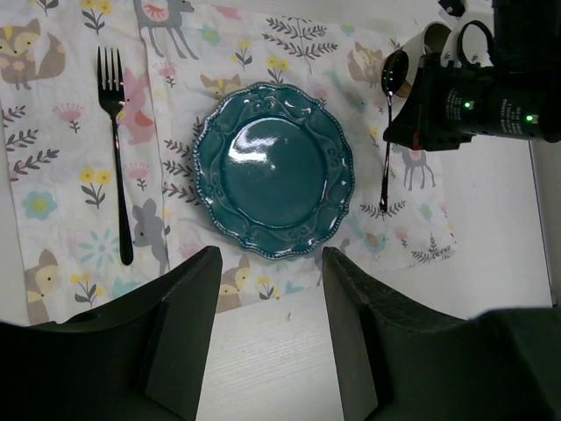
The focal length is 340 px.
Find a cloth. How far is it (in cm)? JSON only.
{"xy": [188, 54], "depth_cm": 37.8}
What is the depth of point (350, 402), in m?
0.092
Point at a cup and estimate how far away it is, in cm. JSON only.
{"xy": [429, 41], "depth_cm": 45.9}
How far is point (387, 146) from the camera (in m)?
0.491
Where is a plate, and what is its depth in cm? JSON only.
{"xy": [273, 157], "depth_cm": 41.3}
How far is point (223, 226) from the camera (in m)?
0.368
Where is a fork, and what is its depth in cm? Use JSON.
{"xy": [110, 81], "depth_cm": 34.1}
